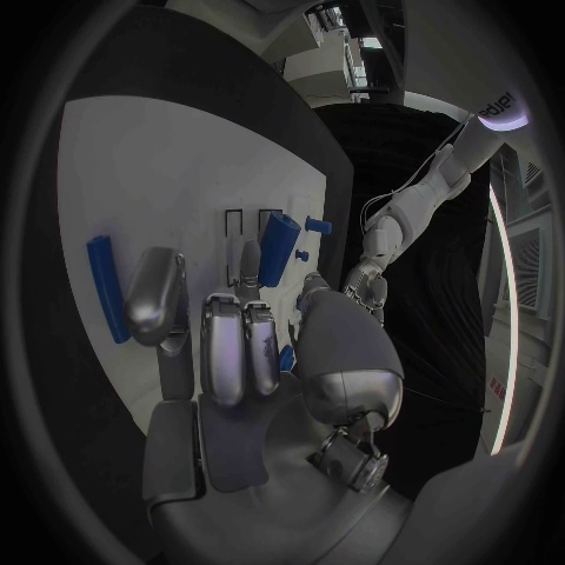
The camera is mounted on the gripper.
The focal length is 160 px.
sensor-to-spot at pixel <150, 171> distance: 7.1 cm
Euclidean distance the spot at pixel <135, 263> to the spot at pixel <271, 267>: 11.7 cm
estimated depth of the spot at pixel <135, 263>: 7.7 cm
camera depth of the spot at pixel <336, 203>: 40.0 cm
